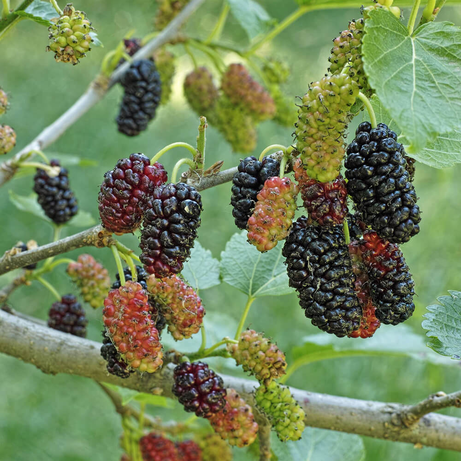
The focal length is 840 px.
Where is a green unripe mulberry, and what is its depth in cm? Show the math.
Pixel: (325, 125)
Endpoints: (314, 179), (334, 75)
Size in the image = sqrt((334 - 314)^2 + (179 - 75)^2) = 106 px
Real size ≈ 2.1 cm
Distance from the camera = focal length * real size / size in the image = 840 * 2.1 / 106 = 16.6 cm
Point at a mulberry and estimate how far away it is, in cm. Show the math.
Pixel: (381, 183)
Endpoints: (362, 122), (400, 242)
Size in the image = sqrt((400 - 362)^2 + (242 - 122)^2) = 126 px
Real size ≈ 2.5 cm
Distance from the camera = focal length * real size / size in the image = 840 * 2.5 / 126 = 16.7 cm
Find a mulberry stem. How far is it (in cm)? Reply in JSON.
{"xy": [171, 147], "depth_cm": 18.2}
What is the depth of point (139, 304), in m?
0.18
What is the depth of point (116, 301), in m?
0.18
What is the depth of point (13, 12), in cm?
20.0
